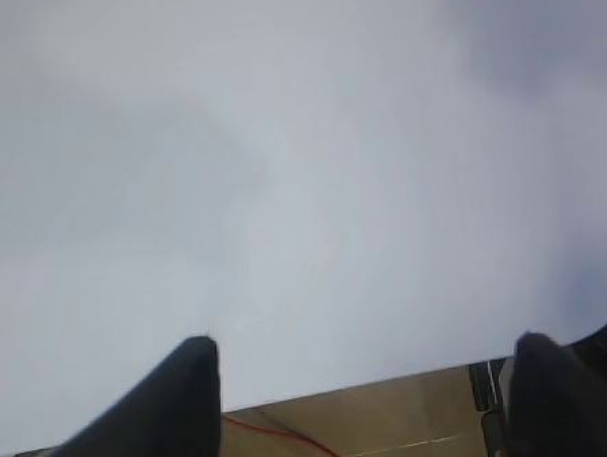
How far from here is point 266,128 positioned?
298 mm

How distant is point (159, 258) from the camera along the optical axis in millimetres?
315

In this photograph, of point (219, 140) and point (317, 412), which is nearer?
point (219, 140)

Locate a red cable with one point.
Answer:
[318, 445]

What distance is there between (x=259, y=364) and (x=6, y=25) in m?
0.191

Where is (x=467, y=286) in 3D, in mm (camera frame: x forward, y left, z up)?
(291, -72, -25)

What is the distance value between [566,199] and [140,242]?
190 millimetres

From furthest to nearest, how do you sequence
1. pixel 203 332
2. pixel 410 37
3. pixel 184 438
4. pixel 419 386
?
pixel 419 386
pixel 203 332
pixel 410 37
pixel 184 438

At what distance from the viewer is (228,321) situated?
313 mm

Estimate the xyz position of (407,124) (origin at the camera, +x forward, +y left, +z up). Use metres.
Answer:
(0.286, -0.045, 0.045)

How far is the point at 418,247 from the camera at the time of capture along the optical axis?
0.959 feet

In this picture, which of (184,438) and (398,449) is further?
(398,449)

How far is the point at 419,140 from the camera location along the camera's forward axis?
0.940 ft

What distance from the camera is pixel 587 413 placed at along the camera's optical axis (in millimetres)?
88

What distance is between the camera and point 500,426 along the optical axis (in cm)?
101.6

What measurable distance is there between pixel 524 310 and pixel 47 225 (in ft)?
0.720

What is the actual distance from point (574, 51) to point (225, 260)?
17.5 cm

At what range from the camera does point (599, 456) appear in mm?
82
